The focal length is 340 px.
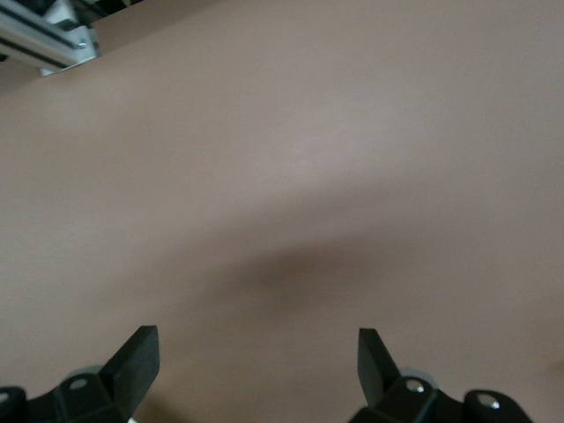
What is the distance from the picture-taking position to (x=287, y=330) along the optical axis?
44.5 centimetres

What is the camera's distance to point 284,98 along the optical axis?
41.2cm

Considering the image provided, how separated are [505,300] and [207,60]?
1.542 ft

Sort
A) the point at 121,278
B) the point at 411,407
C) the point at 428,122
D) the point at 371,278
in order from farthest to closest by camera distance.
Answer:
the point at 121,278 > the point at 371,278 > the point at 428,122 > the point at 411,407

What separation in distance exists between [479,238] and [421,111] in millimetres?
169

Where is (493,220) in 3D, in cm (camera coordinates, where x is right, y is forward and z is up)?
(25.1, 40.8, -1.0)

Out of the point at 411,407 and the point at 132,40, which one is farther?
the point at 132,40

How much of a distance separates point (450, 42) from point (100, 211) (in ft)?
1.575

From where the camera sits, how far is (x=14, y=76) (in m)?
0.436

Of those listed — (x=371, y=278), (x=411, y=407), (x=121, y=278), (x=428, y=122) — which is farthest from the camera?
(x=121, y=278)

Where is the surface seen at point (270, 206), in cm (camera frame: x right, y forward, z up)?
(-1.7, 42.8, 0.8)

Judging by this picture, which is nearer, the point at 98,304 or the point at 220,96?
the point at 220,96

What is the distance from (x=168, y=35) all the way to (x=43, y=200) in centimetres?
27.2

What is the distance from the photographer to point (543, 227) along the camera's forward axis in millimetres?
404

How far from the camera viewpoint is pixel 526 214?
40.3 cm

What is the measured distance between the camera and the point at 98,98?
431 millimetres

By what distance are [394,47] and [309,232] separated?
0.788 ft

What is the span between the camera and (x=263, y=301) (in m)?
0.443

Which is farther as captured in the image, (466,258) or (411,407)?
(466,258)

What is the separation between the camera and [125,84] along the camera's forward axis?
0.426 metres

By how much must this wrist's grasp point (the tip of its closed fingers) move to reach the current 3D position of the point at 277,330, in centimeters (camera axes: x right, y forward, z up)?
(0.2, 28.2, -9.5)

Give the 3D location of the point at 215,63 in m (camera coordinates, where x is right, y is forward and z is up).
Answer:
(-0.084, 0.414, 0.182)

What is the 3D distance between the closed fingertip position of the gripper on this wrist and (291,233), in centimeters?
26.9

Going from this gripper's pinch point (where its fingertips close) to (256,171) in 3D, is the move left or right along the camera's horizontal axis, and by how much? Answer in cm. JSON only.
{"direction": "left", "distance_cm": 2.4}

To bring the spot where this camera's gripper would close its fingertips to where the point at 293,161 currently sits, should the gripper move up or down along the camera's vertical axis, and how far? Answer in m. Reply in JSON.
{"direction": "up", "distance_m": 0.123}

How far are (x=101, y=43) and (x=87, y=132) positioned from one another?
0.112 metres

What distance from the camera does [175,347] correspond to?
0.460m
